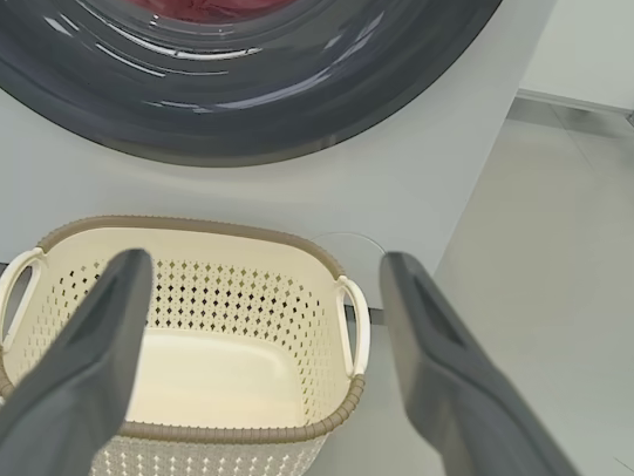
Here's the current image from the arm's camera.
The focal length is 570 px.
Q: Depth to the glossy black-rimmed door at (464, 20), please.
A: 419 mm.
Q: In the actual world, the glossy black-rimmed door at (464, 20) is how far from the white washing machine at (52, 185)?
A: 407 mm.
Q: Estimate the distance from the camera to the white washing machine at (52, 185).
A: 550 mm.
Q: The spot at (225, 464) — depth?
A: 439 mm.
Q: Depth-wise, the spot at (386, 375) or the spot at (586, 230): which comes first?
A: The spot at (386, 375).
